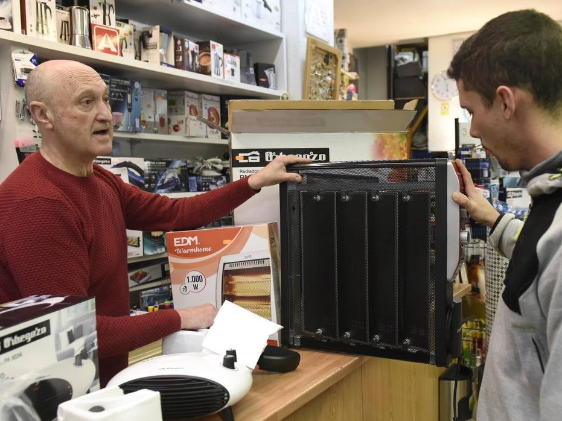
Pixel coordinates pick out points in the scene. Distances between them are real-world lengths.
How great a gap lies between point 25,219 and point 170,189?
5.98 feet

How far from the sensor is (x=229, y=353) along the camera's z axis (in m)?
1.08

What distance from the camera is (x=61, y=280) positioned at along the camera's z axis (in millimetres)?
1226

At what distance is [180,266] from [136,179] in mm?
1391

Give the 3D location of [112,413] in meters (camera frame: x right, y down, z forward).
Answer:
(-0.26, 0.31, 0.83)

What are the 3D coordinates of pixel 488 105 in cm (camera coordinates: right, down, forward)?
(40, -20, 100)

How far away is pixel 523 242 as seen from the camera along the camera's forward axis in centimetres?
90

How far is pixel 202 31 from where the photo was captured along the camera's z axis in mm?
3538

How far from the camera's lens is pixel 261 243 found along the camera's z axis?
4.93ft

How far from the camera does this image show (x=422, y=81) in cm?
810

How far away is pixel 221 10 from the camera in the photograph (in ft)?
10.3

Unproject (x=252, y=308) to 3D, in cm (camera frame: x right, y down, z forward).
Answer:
(-8, 28, 150)

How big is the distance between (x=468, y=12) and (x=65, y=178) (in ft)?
20.9

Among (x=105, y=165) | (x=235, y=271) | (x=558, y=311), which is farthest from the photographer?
(x=105, y=165)

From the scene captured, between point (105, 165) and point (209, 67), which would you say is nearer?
point (105, 165)

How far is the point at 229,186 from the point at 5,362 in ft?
3.02

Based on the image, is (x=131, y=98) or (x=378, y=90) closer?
(x=131, y=98)

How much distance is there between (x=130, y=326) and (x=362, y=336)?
56cm

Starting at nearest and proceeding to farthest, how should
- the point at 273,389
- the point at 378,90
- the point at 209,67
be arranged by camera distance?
the point at 273,389
the point at 209,67
the point at 378,90

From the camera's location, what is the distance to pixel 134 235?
2786 millimetres

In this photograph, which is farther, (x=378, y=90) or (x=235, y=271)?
(x=378, y=90)

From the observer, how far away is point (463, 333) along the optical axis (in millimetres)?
2377

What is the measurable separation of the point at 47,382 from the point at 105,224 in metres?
0.62
